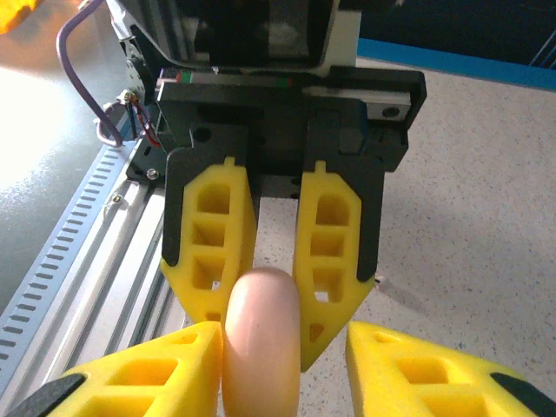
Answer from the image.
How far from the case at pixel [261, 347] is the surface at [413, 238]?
36.1 centimetres
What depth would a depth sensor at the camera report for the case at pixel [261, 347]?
8.3 centimetres
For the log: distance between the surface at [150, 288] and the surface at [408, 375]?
32.6 centimetres
